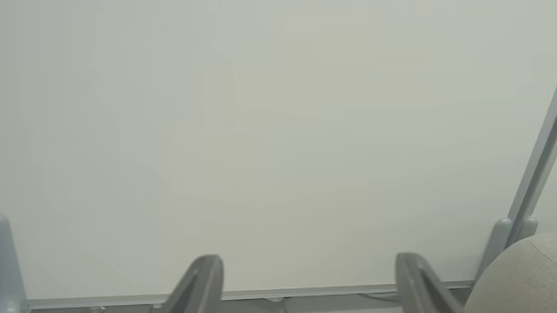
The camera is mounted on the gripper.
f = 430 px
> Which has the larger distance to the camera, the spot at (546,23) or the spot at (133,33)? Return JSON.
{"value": "spot at (546,23)"}
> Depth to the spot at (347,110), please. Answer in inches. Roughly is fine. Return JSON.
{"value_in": 29}
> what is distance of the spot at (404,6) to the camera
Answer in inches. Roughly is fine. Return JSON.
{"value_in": 27}
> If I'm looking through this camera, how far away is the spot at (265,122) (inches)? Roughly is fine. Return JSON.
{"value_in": 28}
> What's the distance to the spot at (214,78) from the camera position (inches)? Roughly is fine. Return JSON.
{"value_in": 27}
